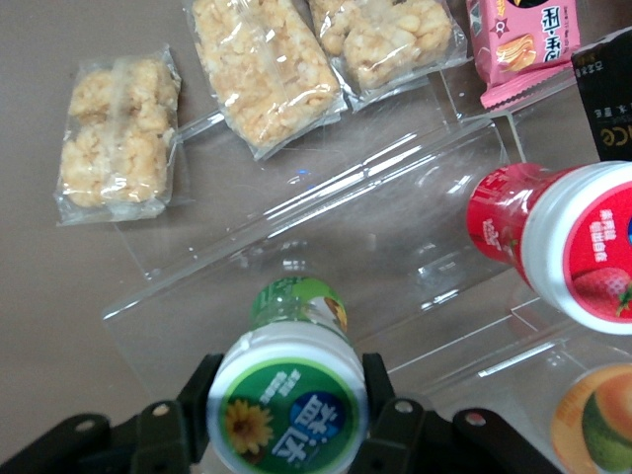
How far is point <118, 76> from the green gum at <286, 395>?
around 230 millimeters
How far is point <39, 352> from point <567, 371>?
around 355 millimeters
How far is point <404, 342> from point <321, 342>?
around 194 millimeters
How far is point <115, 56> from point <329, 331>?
around 253 millimeters
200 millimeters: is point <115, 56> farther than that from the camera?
yes
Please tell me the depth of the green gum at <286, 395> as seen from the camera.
around 119 millimeters
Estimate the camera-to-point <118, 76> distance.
around 242 millimeters
